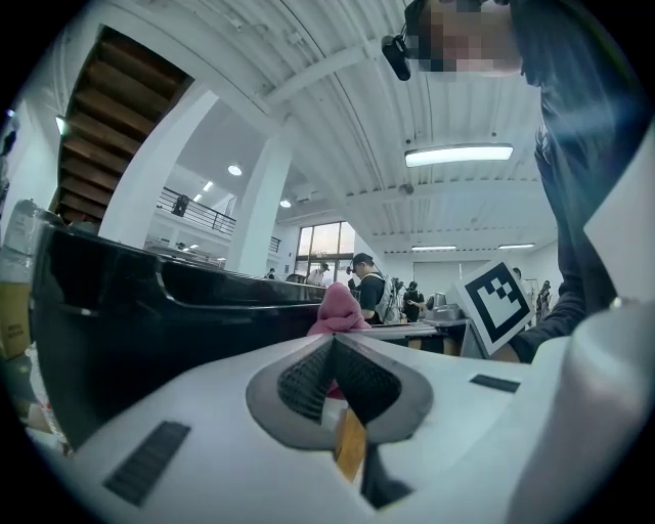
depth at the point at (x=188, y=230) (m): 4.53
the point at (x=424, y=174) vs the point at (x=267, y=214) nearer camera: point at (x=267, y=214)
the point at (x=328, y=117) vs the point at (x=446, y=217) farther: point at (x=446, y=217)
